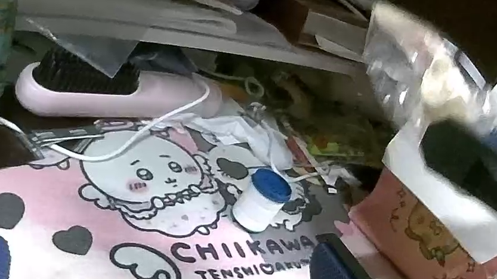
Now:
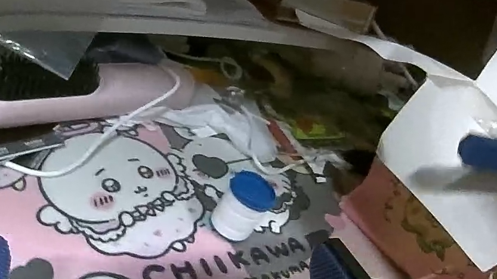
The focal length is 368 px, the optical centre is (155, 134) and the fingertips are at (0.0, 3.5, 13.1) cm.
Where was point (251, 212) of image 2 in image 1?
[271, 204]
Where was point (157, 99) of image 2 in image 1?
[188, 105]
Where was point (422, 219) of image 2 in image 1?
[425, 228]
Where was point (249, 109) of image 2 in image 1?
[269, 124]
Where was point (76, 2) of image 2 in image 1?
[122, 12]
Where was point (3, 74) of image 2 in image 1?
[56, 67]
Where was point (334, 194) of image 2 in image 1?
[344, 205]
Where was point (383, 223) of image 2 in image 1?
[389, 232]
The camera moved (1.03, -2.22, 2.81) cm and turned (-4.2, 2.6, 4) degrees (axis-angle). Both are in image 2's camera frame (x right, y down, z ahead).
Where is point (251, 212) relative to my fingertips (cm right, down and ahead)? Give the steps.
In image 1: (271, 204)
Lens distortion: small
Corrected for the turn = (271, 204) rotated by (4.2, -2.6, -4) degrees = (255, 168)
Parallax in y = 168 - 212 = -44 px
Pixels from centre = 168 - 134 = 34 px
Depth = (focal length * move down - pixels from centre * move ahead) / parallax = (368 * (-2.22) - 34 * 2.81) / (-44) = (-816.96 - 95.54) / (-44) = -912.5 / (-44) = 20.7 cm
Right of the camera ≈ 5.6 cm
Down from the camera ≈ 4.6 cm
Offset = (right, down, depth) - fingertips = (5.6, 4.6, 20.7) - (0.0, 3.5, 13.1) = (5.6, 1.1, 7.6) cm
Between the fingers? no
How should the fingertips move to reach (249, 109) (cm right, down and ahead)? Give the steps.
In image 1: (269, 124)
Lens distortion: small
Corrected for the turn = (269, 124) rotated by (4.2, -2.6, -4) degrees = (250, 90)
Parallax in y = 90 - 109 = -19 px
Pixels from centre = 90 - 134 = -44 px
Depth = (focal length * move down - pixels from centre * move ahead) / parallax = (368 * (-2.22) - (-44) * 2.81) / (-19) = (-816.96 - (-123.64)) / (-19) = -693.32 / (-19) = 36.5 cm
Right of the camera ≈ 9.5 cm
Down from the camera ≈ -2.5 cm
Offset = (right, down, depth) - fingertips = (9.5, -2.5, 36.5) - (0.0, 3.5, 13.1) = (9.5, -6.0, 23.4) cm
Between the fingers? no
